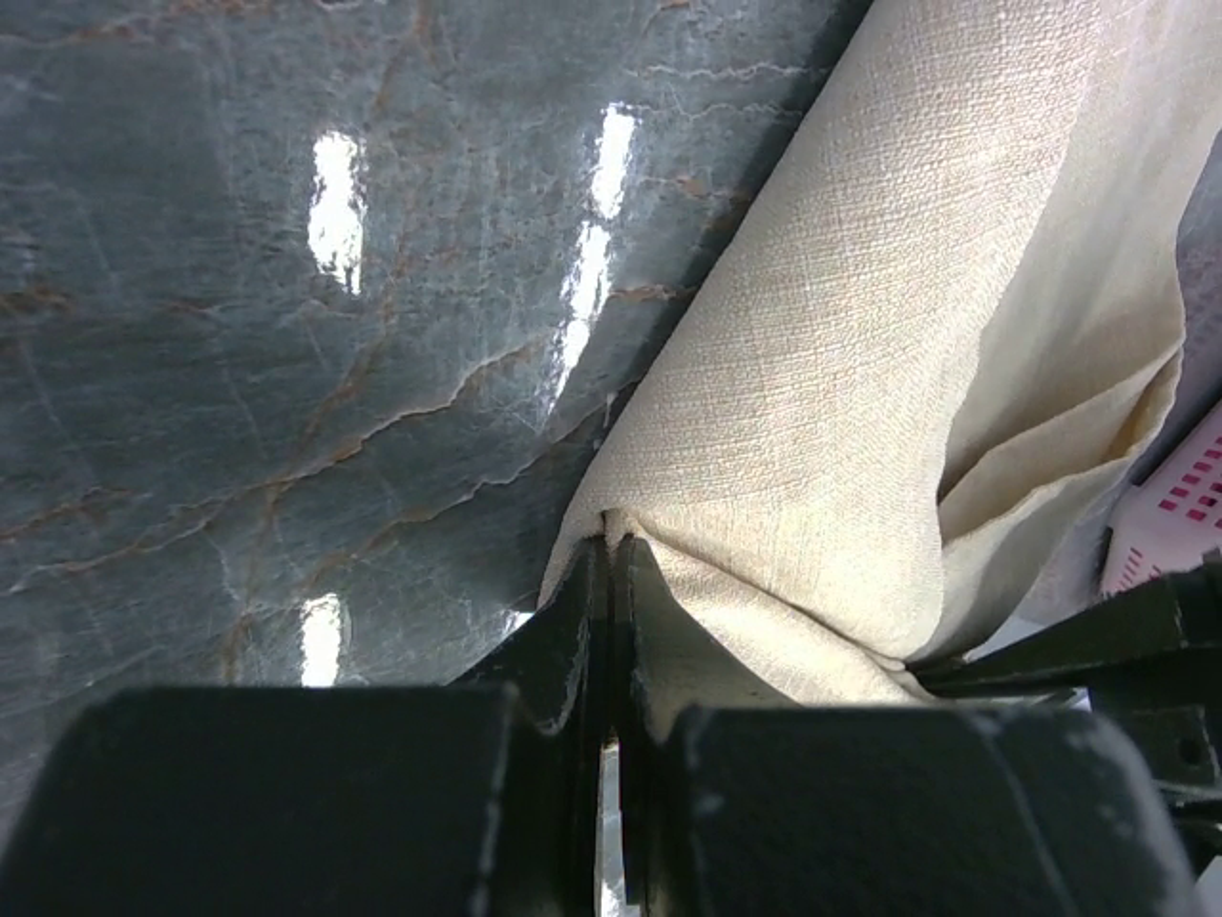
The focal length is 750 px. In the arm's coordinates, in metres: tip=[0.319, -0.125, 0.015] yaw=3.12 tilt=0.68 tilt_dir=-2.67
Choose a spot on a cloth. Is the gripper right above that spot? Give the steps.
Cloth: at (923, 358)
Going straight down, the gripper lands at: (587, 530)
Offset right in the picture ~ 0.079 m
Offset up in the picture ~ 0.025 m
Picture right, in the arm's axes = (cos(yaw), sin(yaw)) = (cos(3.12), sin(3.12)) = (-1.000, 0.022)
Picture up, in the arm's axes = (-sin(yaw), cos(yaw)) = (-0.022, -1.000)
Move = offset right * picture right + offset up * picture up = 0.079 * (-1.000, 0.022) + 0.025 * (-0.022, -1.000) = (-0.080, -0.023) m
New position = tip + move = (0.319, -0.125) + (-0.080, -0.023) = (0.239, -0.148) m
Length of the move = sqrt((-0.080)**2 + (-0.023)**2) = 0.083 m
Lined up (within 0.02 m)? 0.083 >= 0.02, so no
